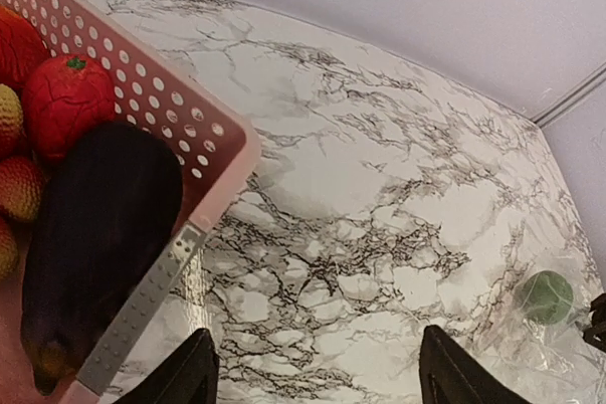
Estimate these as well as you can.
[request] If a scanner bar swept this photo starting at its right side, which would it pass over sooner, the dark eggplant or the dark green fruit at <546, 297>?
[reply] the dark green fruit
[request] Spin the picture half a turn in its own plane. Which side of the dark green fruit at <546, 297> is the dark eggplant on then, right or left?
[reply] right
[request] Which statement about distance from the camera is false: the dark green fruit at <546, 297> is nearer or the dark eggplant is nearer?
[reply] the dark green fruit is nearer
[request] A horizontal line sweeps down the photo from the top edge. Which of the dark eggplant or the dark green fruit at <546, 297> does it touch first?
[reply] the dark eggplant
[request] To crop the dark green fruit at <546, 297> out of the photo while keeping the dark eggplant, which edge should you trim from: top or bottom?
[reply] bottom
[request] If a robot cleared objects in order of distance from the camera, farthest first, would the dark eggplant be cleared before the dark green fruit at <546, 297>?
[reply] no
